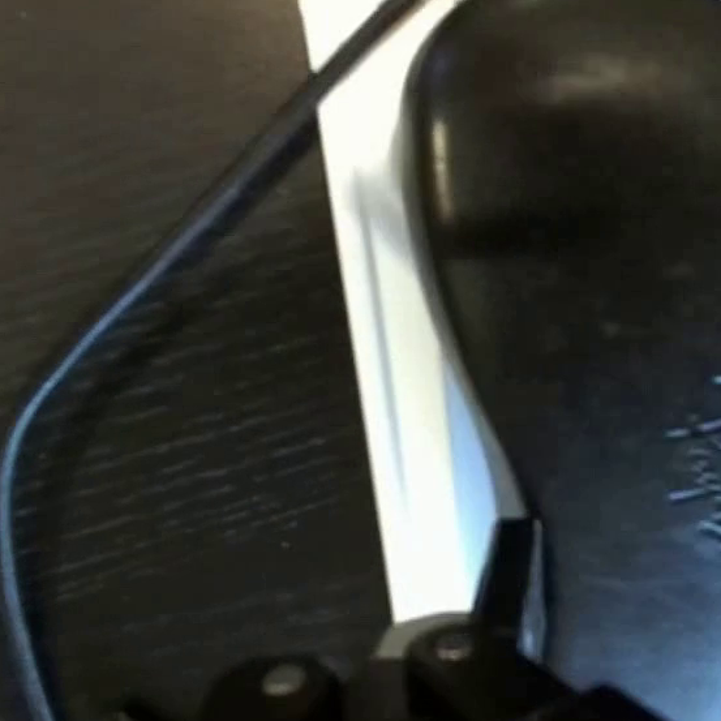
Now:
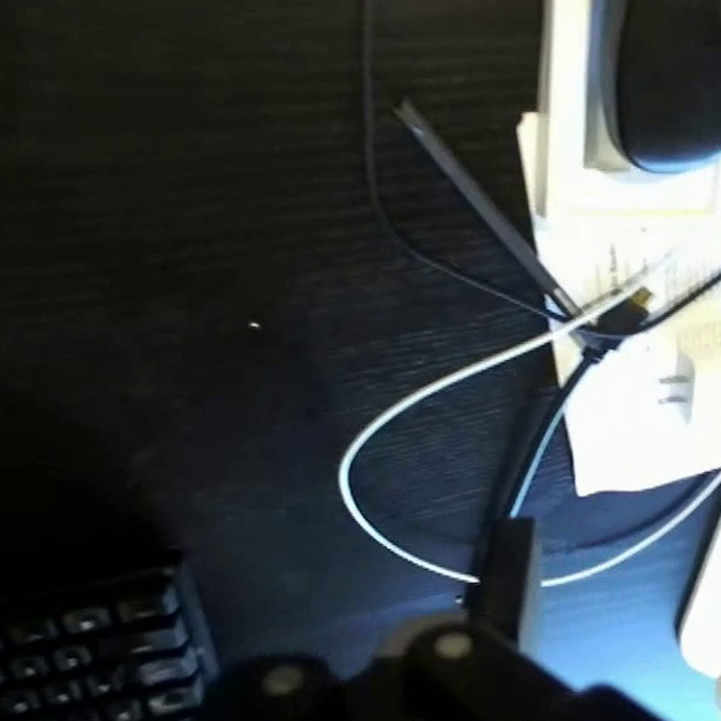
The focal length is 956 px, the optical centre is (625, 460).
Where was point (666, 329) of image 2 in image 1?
out of view
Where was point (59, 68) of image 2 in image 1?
out of view
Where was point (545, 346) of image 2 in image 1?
out of view
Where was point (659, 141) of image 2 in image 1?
out of view
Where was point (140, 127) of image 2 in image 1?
out of view
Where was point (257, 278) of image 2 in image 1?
out of view
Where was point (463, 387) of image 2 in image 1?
out of view
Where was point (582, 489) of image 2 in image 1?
out of view
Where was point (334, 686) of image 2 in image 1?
on the gripper
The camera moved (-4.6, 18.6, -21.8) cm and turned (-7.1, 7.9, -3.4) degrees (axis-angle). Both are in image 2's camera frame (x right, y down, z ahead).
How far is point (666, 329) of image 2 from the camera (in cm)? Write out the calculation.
Same point in image 1: out of view, so can't triangulate
Depth ≈ 53.5 cm
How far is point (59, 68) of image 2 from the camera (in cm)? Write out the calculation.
Same point in image 1: out of view, so can't triangulate
Depth ≈ 38.3 cm
